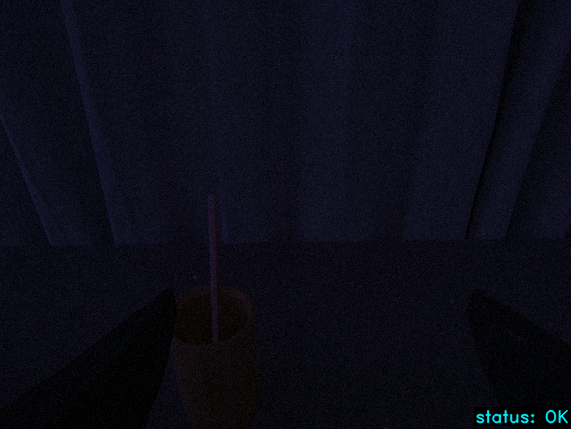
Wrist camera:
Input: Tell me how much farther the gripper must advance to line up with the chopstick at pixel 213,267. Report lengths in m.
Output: 0.191
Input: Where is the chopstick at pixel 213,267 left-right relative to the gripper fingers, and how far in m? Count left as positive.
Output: 0.077
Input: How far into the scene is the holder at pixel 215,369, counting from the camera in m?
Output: 0.297
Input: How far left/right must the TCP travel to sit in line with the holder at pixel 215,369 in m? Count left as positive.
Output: 0.067
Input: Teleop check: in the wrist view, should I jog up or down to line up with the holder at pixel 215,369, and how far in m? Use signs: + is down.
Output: 0.188
